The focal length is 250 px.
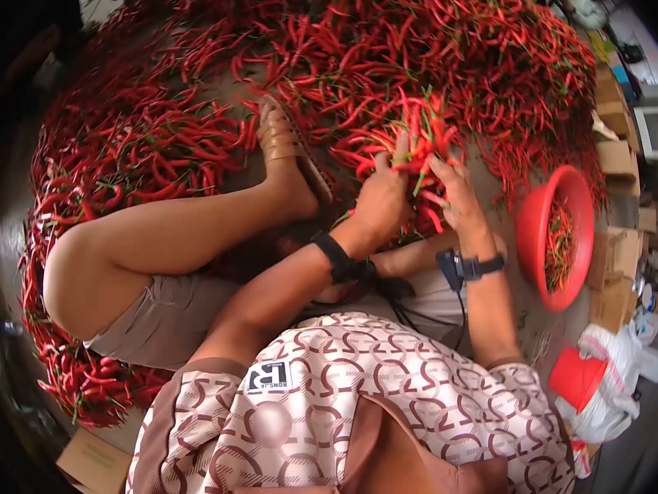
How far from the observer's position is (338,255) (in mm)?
312

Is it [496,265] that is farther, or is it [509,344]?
[496,265]

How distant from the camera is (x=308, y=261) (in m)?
0.302

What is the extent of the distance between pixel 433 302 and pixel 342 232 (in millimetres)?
240

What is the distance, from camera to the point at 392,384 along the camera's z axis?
191 mm

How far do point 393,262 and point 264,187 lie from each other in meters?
0.276

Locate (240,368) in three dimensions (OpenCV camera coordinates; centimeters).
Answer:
(-7.9, 10.7, 19.6)

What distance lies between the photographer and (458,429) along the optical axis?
5.48 inches

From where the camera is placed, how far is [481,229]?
12.04 inches

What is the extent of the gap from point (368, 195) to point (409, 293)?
197mm

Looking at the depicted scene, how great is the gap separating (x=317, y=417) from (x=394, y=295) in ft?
1.013

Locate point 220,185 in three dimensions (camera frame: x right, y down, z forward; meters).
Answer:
(-0.205, -0.117, 0.436)

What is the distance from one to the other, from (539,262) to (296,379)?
25.76 inches

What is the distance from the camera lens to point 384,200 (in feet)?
1.067

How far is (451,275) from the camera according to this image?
37.6 centimetres

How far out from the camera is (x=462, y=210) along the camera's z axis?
0.307 m

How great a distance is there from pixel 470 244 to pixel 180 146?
0.504m

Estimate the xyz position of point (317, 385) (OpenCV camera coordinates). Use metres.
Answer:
(-0.009, 0.112, 0.182)

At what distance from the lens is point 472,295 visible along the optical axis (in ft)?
1.094
